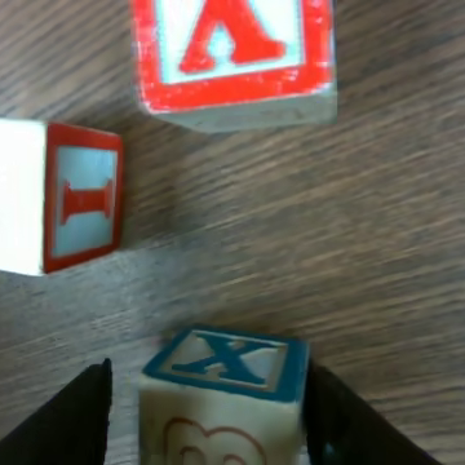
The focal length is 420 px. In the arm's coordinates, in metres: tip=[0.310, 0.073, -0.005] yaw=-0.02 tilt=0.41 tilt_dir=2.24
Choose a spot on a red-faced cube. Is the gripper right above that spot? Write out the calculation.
Red-faced cube: pixel (234, 53)
Going straight down, the gripper lands at: (208, 385)
Error right in the picture: about 0.010 m
Error up in the picture: about 0.065 m
Picture right, in the arm's axes = (cos(yaw), sin(yaw)) = (cos(-0.02), sin(-0.02)) = (1.000, -0.020)
Picture up, in the arm's axes = (-sin(yaw), cos(yaw)) = (0.020, 1.000)
Move = error right * picture right + error up * picture up = 0.010 * (1.000, -0.020) + 0.065 * (0.020, 1.000) = (0.011, 0.065) m
Goal = tip + move = (0.310, 0.073) + (0.011, 0.065) = (0.321, 0.138) m
Length of the move = sqrt(0.011^2 + 0.065^2) = 0.066 m
Lined up (within 0.02 m)? 0.066 >= 0.02, so no
